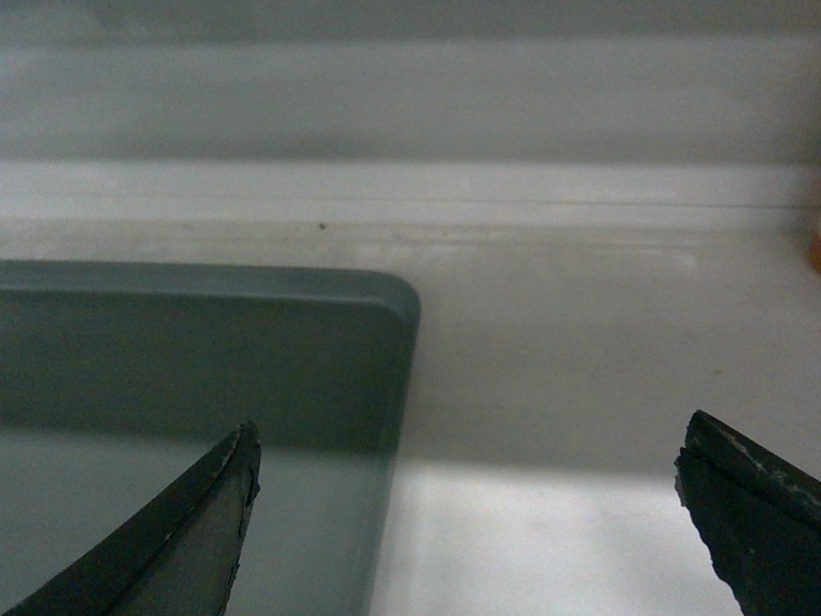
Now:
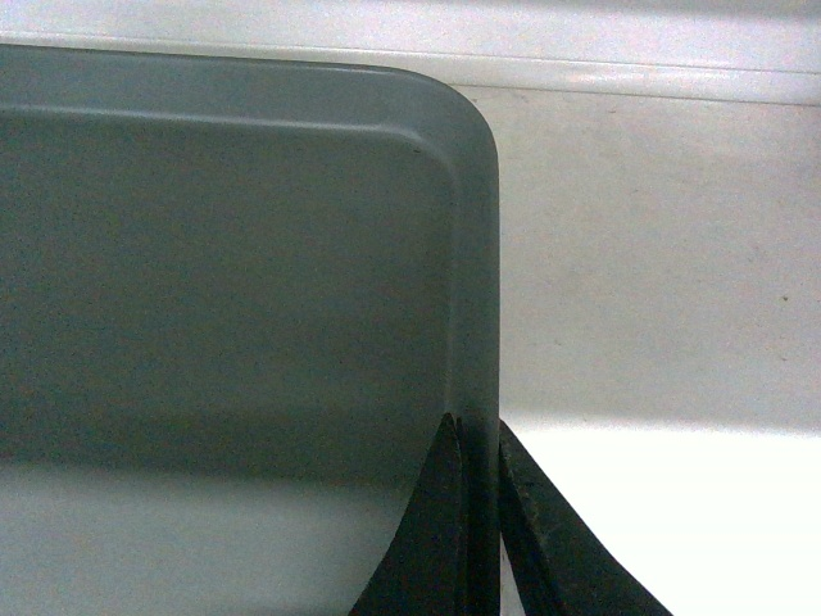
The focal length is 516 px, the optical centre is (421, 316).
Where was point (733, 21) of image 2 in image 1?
[646, 170]
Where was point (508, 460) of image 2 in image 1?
on the gripper
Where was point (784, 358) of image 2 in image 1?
hidden
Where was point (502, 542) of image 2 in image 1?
on the gripper
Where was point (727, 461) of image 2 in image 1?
[659, 507]
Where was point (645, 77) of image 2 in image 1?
[587, 215]
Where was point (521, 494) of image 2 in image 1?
on the gripper
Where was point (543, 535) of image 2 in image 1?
on the gripper
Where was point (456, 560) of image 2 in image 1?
on the gripper
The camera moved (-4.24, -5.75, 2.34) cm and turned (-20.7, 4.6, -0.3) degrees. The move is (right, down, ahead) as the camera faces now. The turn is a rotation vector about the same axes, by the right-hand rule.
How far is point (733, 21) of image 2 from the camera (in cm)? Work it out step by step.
Same point in image 1: (646, 170)
Lens distortion: small
With the camera's turn undone = (646, 170) rotated by (20.7, -4.6, 0.3) degrees = (637, -54)
Disparity in x = 637 − 733 = -96 px
Pixels from centre = 637 − 421 = 216 px
Depth = (focal length × move right − pixels from centre × move ahead) ÷ disparity = (516 × (-4.24) − 216 × 2.34) ÷ (-96) = (-2187.84 − 505.44) ÷ (-96) = -2693.28 ÷ (-96) = 28.1 cm
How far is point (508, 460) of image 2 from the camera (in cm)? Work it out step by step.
Same point in image 1: it moves with the camera, so can't triangulate
Depth by eye ≈ 8.5 cm
